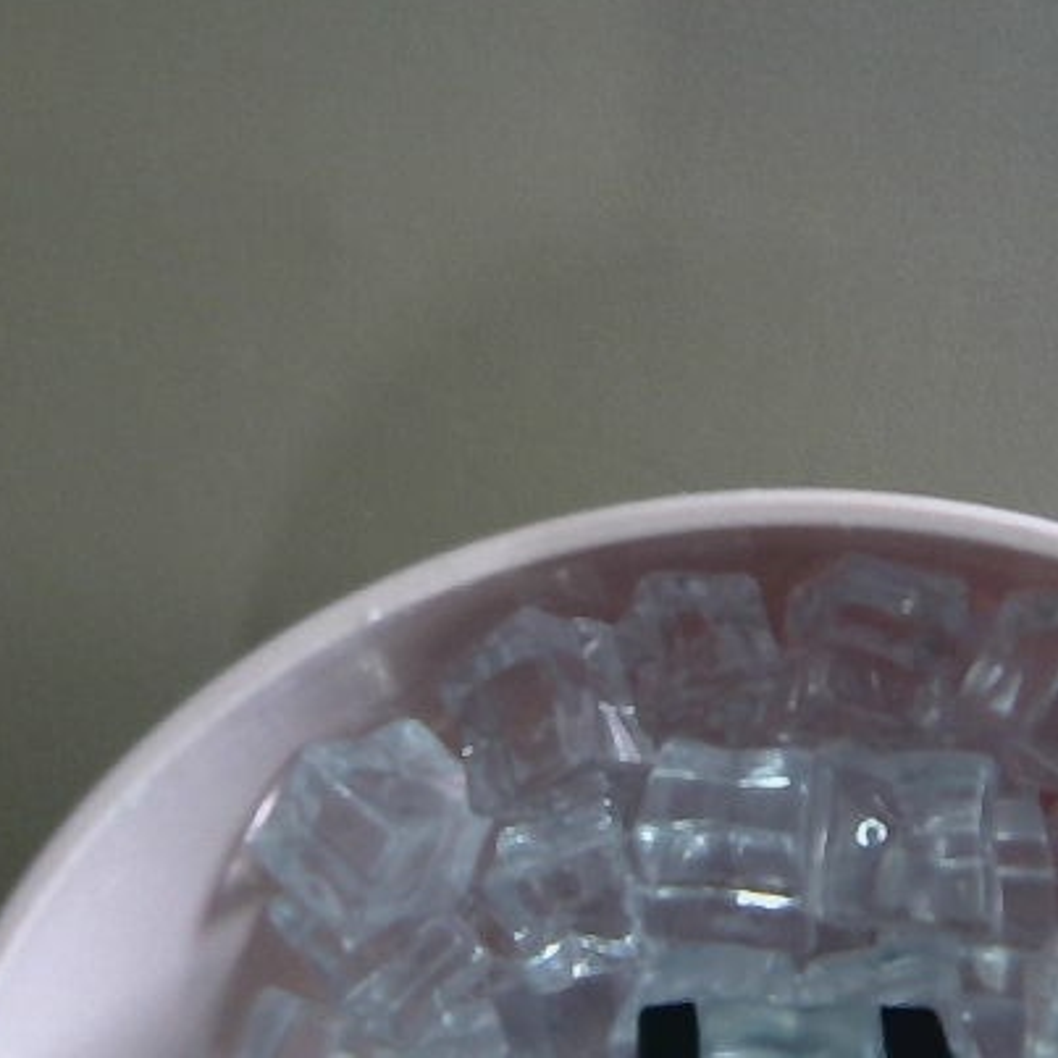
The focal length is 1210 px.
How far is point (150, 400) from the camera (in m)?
0.227
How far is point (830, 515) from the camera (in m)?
0.121
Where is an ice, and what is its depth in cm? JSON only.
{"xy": [371, 836], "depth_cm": 16.9}
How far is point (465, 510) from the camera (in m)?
0.224
